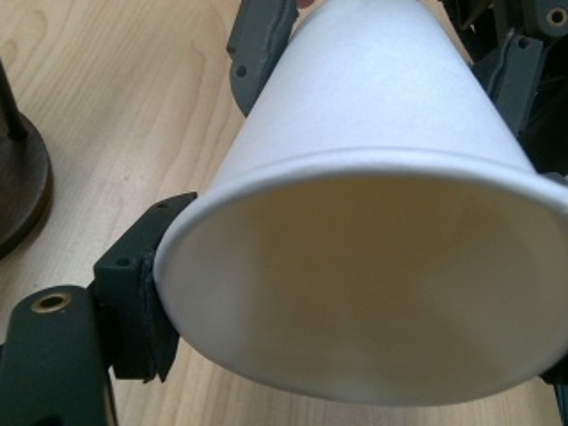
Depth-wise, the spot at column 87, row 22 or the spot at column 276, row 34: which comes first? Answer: The spot at column 276, row 34
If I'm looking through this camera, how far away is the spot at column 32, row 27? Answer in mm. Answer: 243 millimetres
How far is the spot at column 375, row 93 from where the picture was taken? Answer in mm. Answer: 60 millimetres
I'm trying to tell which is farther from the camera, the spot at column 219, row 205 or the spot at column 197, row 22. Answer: The spot at column 197, row 22
